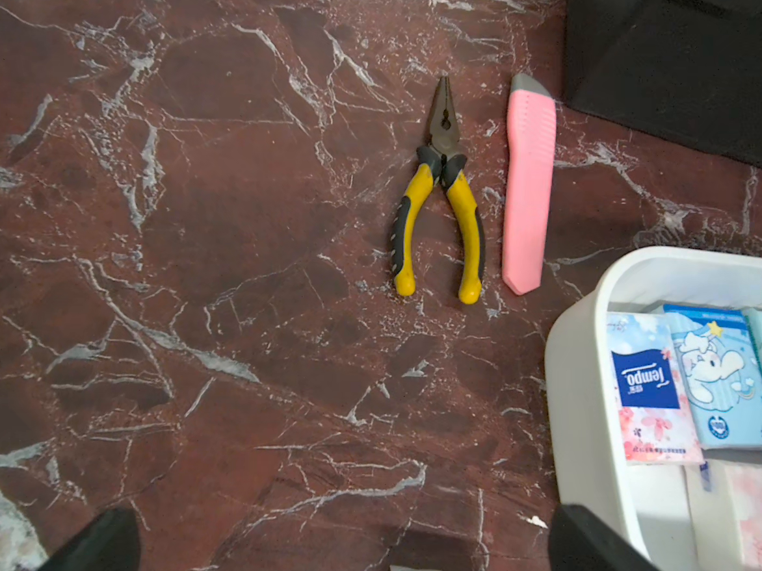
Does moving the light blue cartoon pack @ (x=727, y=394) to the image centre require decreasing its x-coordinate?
yes
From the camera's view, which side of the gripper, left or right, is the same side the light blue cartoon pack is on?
right
